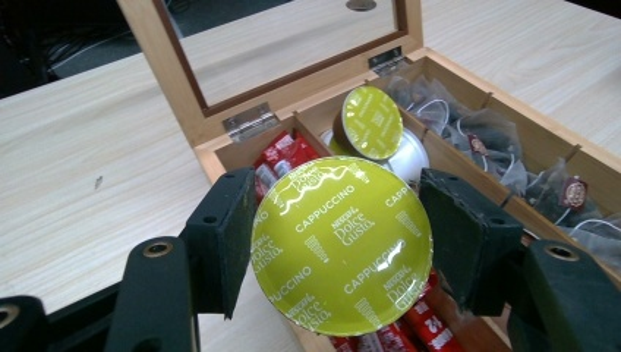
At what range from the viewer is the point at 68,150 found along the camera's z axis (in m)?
0.34

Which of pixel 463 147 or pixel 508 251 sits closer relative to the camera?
pixel 508 251

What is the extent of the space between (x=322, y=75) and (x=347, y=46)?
3.7 cm

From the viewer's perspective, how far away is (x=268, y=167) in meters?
0.24

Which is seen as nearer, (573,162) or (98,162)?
(573,162)

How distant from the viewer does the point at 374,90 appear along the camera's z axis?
23.0 centimetres

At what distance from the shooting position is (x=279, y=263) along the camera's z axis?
84 mm

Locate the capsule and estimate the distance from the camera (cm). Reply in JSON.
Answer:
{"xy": [340, 245], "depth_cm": 8.3}

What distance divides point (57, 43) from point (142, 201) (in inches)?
81.49

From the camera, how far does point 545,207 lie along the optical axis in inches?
8.45

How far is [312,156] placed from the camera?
23.1cm

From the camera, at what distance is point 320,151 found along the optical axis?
0.23 m

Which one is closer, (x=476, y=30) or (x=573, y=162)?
(x=573, y=162)

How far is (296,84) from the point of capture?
249mm

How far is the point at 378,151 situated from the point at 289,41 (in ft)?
0.38

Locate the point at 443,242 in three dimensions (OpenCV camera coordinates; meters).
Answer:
(0.036, 0.018, 0.087)

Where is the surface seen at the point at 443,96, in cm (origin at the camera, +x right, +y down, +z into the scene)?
(11.1, -6.7, 26.5)
